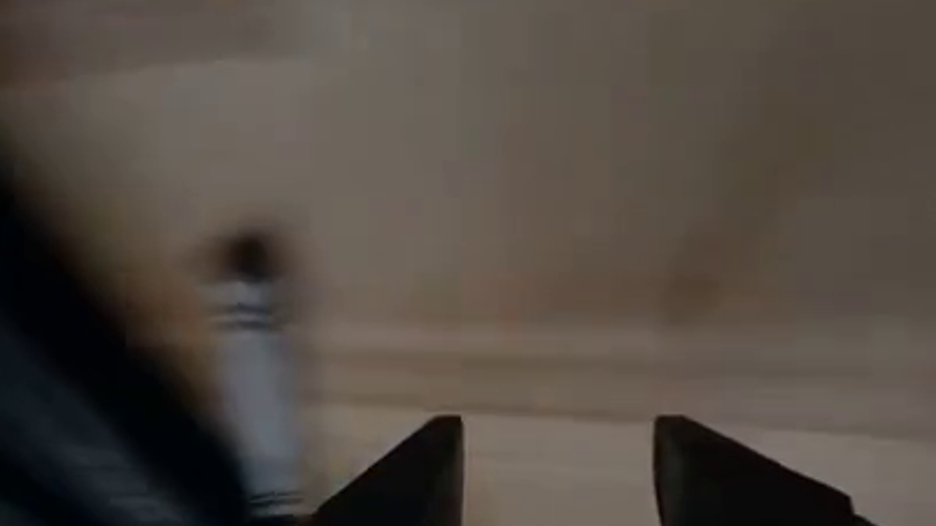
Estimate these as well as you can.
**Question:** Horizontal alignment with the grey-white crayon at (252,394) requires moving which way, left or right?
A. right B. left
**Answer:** B.

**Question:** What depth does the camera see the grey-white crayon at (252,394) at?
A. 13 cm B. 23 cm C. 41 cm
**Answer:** A.

